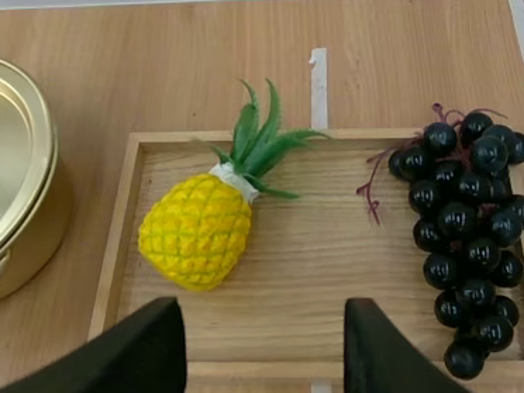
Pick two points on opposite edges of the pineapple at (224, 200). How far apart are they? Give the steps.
Real size ≈ 10.6 cm
Opposite edges: (169, 277), (278, 128)
Size in pixels = √((278 - 169)² + (277 - 128)²) = 185 px
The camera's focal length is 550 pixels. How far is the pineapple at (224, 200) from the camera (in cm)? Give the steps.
Distance from the camera = focal length × real size / size in pixels = 550 × 10.6 / 185 = 31.5 cm
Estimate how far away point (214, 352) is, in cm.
31.8
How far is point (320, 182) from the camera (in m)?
0.368
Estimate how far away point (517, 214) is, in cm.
29.9
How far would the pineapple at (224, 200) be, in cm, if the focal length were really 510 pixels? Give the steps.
Distance from the camera = focal length × real size / size in pixels = 510 × 10.6 / 185 = 29.2 cm
